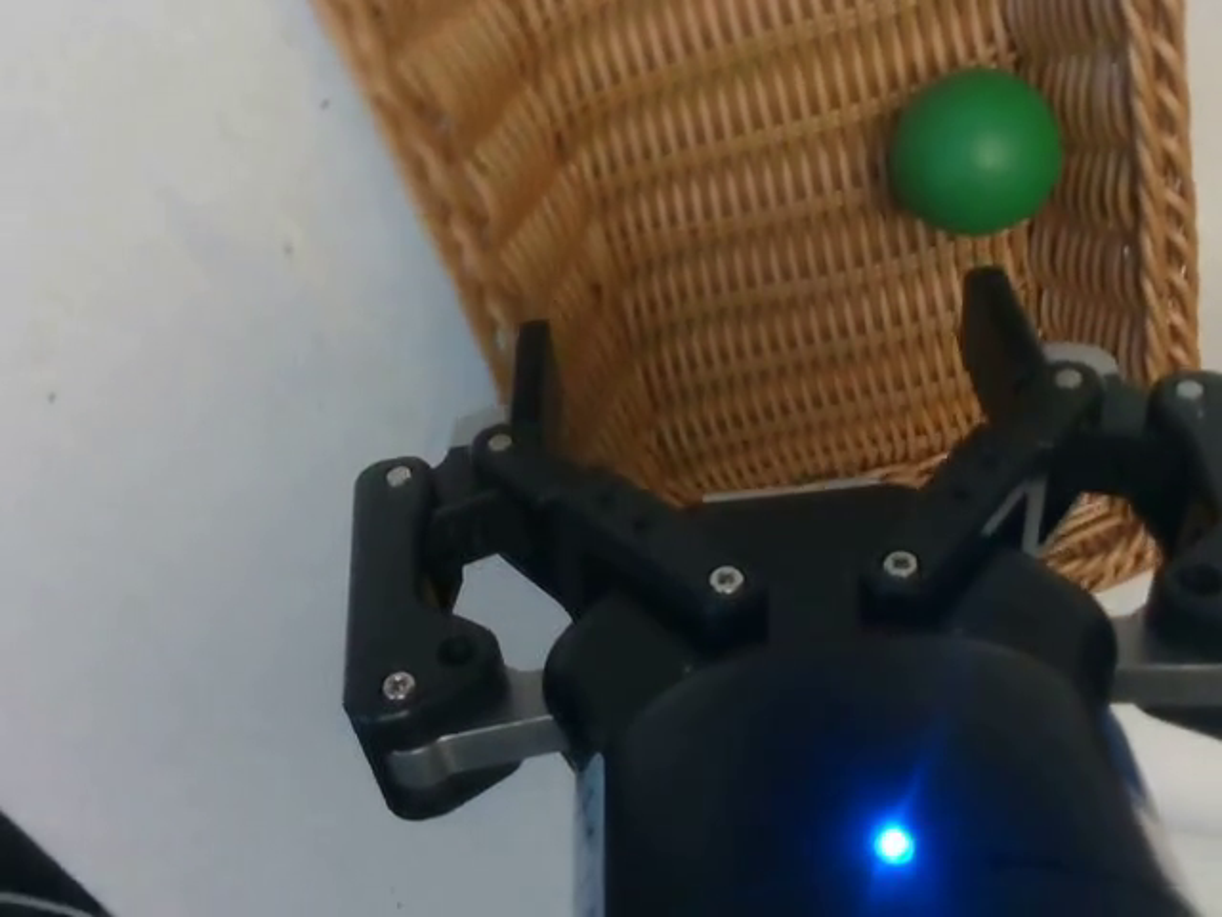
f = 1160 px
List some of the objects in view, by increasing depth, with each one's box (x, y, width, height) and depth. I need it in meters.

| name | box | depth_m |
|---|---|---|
| green ball | [890, 69, 174, 166] | 0.309 |
| brown wicker basket | [319, 0, 880, 501] | 0.365 |

